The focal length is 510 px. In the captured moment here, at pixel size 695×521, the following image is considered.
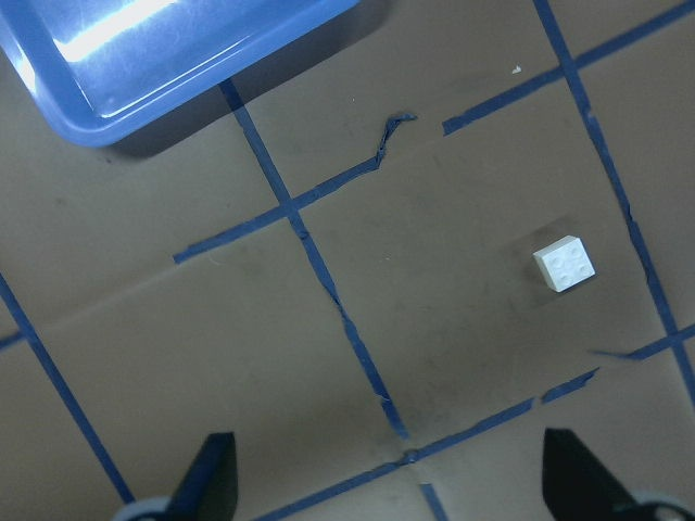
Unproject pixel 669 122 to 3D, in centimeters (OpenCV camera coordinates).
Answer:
(24.9, -10.8, 39.1)

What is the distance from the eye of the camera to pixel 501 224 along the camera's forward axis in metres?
0.403

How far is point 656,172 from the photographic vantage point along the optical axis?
397 mm

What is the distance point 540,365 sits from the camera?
42.2cm

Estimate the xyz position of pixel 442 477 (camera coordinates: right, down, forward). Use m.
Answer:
(0.080, 0.188, 0.437)

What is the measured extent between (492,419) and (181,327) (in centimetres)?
27.2

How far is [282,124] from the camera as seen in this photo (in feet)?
1.281

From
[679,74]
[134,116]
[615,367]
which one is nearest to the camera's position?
[134,116]

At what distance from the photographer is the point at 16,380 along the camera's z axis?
1.386 feet

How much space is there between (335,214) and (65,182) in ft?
0.701

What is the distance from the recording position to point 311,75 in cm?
38.5

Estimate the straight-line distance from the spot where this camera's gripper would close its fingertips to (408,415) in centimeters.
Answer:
28.1

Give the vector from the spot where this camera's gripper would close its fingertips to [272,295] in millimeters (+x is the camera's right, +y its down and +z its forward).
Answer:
(-75, -29, 252)

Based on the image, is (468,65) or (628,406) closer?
(468,65)

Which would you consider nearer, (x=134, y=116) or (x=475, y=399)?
(x=134, y=116)

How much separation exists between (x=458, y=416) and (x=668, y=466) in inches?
7.54

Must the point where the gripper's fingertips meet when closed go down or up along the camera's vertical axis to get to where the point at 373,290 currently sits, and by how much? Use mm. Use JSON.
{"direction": "up", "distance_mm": 33}

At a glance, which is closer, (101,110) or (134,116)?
(134,116)

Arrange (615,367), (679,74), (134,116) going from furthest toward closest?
(615,367)
(679,74)
(134,116)

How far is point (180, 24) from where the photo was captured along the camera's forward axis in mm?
379

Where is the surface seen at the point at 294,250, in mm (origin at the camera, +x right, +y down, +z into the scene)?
(-44, -8, 406)

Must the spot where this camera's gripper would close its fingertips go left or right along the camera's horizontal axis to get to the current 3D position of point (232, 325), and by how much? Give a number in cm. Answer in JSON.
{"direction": "left", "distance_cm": 10.8}

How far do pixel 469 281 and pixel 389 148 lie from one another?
0.411ft

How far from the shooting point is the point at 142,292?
1.349 feet

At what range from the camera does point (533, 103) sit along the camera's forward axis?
0.389m

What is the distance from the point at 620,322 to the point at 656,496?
16.4cm

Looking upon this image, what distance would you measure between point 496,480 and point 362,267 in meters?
0.222
